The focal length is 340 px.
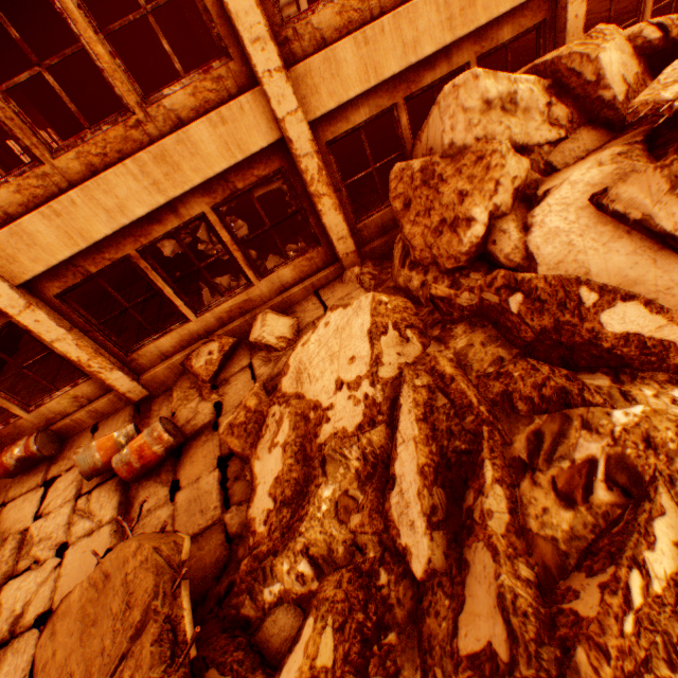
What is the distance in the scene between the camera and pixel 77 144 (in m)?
4.56

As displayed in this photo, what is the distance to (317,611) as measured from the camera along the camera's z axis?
2490 millimetres

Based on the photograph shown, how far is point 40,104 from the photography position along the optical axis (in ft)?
36.0

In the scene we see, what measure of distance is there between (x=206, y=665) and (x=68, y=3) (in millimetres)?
6908

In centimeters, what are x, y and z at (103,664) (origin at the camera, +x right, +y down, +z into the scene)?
(-192, 266, 276)

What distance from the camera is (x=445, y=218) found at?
14.9ft

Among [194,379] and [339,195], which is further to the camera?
[194,379]

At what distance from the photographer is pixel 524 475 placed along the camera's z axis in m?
2.77

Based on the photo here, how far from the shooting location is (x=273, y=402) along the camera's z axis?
4680 millimetres

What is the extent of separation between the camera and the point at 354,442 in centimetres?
353

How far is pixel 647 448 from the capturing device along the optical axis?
2.43 metres

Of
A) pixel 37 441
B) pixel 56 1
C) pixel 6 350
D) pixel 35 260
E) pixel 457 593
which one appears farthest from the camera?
pixel 6 350

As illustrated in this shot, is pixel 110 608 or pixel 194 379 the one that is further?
pixel 194 379

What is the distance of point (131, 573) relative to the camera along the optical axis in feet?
9.66

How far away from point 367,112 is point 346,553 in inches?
241

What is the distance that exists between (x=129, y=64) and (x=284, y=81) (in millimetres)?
8209

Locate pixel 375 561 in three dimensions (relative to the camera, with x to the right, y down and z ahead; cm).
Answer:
(33, 201, 306)

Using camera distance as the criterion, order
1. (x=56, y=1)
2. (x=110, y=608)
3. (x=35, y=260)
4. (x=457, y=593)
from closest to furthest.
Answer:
1. (x=457, y=593)
2. (x=110, y=608)
3. (x=56, y=1)
4. (x=35, y=260)

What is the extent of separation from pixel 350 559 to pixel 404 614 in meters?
0.59

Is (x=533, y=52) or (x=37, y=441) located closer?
(x=37, y=441)

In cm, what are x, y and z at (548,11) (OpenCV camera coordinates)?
(344, -539, 557)

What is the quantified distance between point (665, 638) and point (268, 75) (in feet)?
21.8

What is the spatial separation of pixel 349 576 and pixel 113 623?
6.62ft
